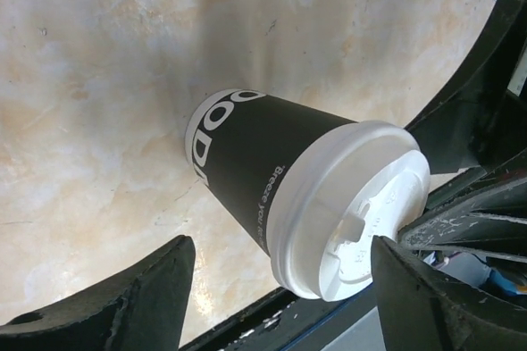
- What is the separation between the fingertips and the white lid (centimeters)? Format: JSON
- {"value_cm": 3.4}
